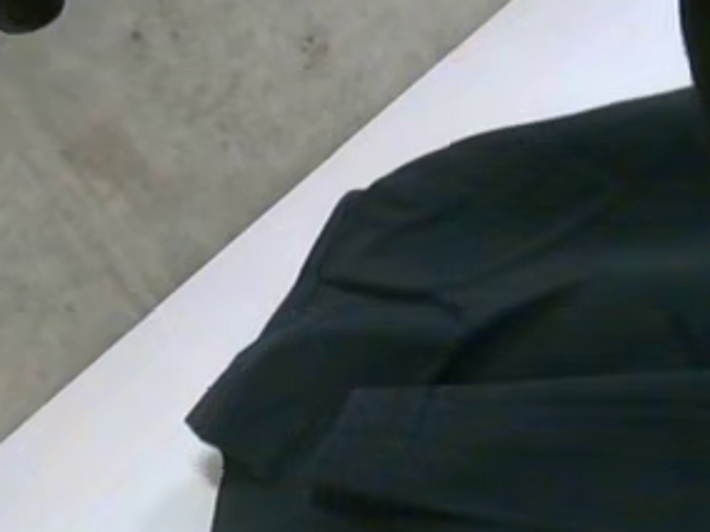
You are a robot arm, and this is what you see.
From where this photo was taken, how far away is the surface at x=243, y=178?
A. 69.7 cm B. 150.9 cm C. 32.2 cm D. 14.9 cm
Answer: A
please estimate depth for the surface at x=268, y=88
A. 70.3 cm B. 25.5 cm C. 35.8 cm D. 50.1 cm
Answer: A
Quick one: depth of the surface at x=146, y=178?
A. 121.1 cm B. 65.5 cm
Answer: B
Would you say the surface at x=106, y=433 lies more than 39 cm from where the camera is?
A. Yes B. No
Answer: A
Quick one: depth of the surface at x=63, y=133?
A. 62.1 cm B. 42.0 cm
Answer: A
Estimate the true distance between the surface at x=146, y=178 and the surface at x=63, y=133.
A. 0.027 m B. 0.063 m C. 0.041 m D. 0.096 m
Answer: B
